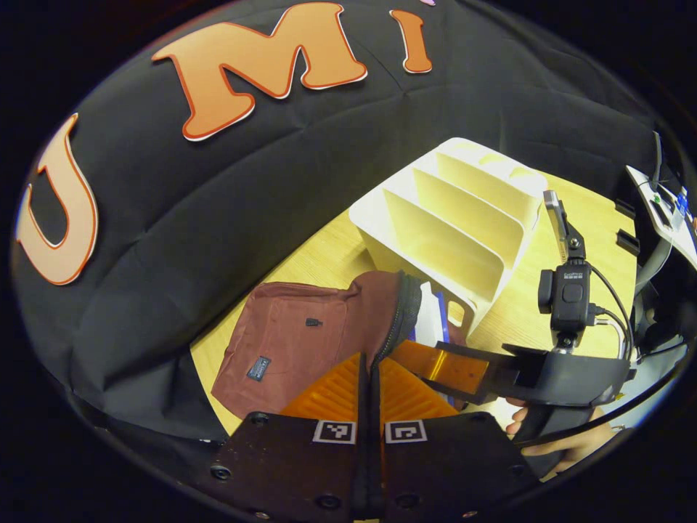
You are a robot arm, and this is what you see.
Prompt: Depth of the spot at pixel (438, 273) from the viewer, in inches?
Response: Roughly 17.2 in.

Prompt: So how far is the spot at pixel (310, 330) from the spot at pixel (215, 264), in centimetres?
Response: Around 25.3 cm, point to point.

